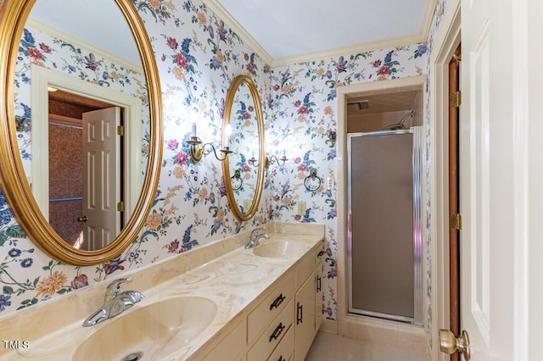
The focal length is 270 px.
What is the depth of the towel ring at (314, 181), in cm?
252.9
